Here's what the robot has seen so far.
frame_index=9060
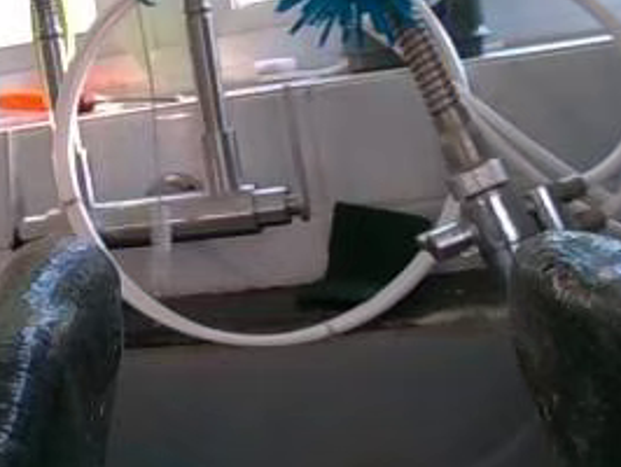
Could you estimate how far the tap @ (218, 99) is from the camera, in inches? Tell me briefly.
21 inches, roughly.
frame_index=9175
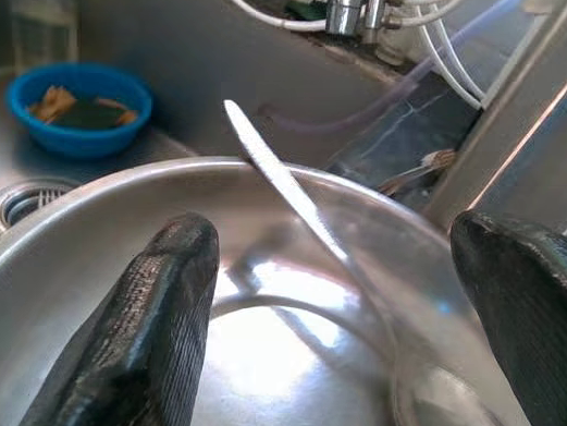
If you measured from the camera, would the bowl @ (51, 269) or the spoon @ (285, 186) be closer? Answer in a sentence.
The bowl is the nearer one.
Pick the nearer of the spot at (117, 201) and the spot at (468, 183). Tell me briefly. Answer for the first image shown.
Closer: the spot at (468, 183)
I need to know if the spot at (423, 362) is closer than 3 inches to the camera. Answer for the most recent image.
no
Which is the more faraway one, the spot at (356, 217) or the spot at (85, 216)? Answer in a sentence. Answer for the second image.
The spot at (356, 217) is further.
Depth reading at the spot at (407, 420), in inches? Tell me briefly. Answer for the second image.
Approximately 6 inches.
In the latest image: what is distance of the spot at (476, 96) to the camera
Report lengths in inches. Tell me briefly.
Close to 15 inches.
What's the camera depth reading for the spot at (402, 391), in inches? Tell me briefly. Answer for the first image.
Looks like 21 inches.
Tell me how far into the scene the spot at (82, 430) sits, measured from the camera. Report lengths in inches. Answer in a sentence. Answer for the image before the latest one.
That's 3 inches.
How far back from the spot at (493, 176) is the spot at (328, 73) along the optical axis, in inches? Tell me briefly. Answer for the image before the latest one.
8 inches more distance.
